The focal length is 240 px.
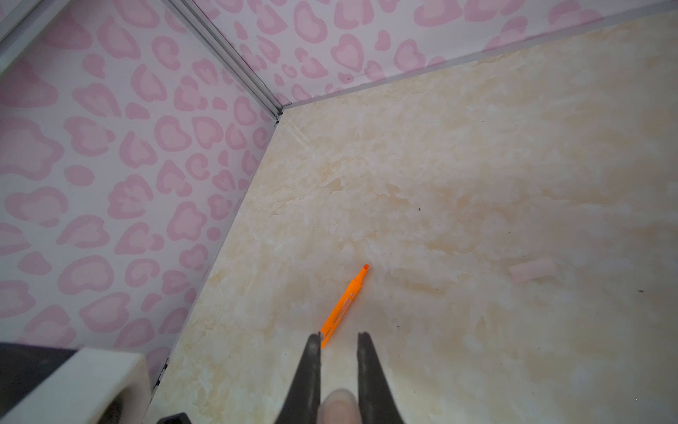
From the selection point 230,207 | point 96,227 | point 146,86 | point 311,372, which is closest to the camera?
point 311,372

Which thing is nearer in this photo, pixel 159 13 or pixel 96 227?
pixel 96 227

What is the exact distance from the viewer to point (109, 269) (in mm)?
462

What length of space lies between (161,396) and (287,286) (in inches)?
12.86

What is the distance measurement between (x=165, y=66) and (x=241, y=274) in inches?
17.48

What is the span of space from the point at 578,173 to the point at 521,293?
136mm

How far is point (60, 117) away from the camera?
1.306 feet

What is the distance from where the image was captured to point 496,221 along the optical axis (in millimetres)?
271

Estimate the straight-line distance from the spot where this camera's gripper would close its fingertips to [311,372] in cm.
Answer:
2.3

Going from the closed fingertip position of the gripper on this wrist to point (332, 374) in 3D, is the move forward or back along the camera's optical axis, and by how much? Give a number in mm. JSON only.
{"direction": "back", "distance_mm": 23}

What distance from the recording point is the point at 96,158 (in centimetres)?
43.5

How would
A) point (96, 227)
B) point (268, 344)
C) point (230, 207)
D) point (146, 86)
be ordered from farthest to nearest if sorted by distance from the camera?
point (230, 207), point (146, 86), point (96, 227), point (268, 344)

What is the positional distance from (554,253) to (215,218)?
0.655m

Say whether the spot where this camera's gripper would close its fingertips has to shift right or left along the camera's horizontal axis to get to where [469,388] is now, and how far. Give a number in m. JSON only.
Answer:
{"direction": "right", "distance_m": 0.128}

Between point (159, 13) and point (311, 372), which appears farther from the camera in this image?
point (159, 13)

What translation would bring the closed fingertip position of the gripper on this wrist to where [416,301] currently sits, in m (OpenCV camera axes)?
(0.096, 0.048, 0.187)

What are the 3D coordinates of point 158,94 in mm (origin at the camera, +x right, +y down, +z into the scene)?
(-378, -235, 499)

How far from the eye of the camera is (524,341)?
21.9 centimetres

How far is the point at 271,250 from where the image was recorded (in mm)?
450

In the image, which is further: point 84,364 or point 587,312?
point 587,312

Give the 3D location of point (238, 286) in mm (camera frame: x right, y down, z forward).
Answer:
(-191, 132, 457)

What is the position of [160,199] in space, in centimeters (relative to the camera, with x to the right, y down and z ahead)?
(-38.7, -2.7, 52.0)

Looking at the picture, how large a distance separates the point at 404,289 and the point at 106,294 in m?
0.563

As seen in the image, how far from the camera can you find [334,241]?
0.380 m

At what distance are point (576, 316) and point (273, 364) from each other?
1.165 feet

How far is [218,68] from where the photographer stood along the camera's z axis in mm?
587

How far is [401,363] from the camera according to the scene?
26.4 cm
